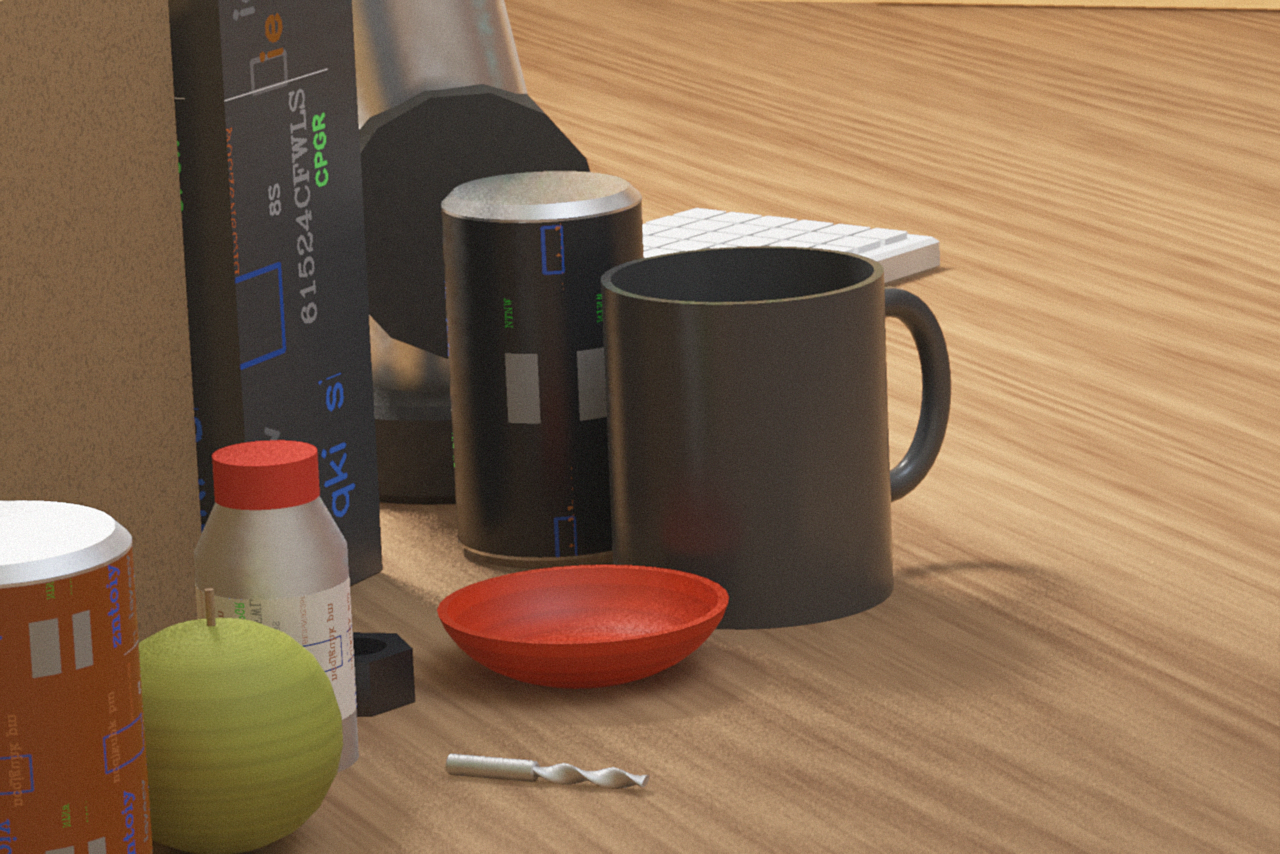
> Where along the depth axis is the bowl near (583, 622), counting from the camera? Use a full sentence.
Seen from the camera, the bowl near (583, 622) lies at a depth of 1.57 m.
> What depth would a depth sensor at the camera report for the mug near (763, 424)? Use a full sentence.
Measured from the camera, the mug near (763, 424) is 1.56 m away.
> In this picture, how far from the camera is the point at (331, 194)? Use a full sentence.
Relative to the camera, the point at (331, 194) sits at a depth of 1.61 m.
> Depth reading at the point at (713, 6)? Use a full sentence.
The point at (713, 6) is at a depth of 2.82 m.
> Range to the can near (533, 361)? Use a full sentence.
The depth at the can near (533, 361) is 1.63 m.
> How far from the camera would you say the point at (943, 388) is? Use a full sentence.
The distance between the lens and the point at (943, 388) is 1.64 m.
> Is the point at (743, 726) in excess of 0.9 m from the lens? (Y/N)
Y.
> Nearer to camera: the point at (140, 742), or the point at (119, 86)? Use a full sentence.
Depth-wise, of the point at (140, 742) and the point at (119, 86), the nearer is the point at (140, 742).
